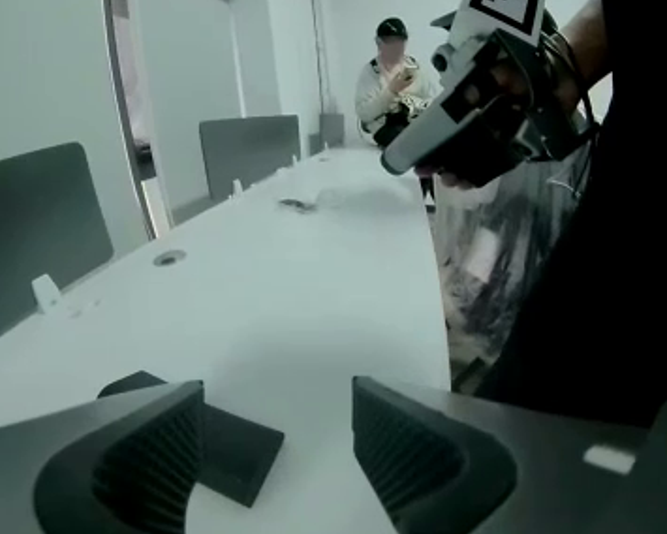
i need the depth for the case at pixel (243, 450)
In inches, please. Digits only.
7.1
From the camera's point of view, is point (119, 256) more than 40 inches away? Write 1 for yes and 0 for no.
0
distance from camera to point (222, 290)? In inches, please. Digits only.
15.8
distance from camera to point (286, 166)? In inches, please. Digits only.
49.1
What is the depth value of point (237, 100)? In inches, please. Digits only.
48.6
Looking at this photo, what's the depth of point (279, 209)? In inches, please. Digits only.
28.8
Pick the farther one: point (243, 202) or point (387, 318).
point (243, 202)
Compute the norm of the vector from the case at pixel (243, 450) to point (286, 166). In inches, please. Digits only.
48.6
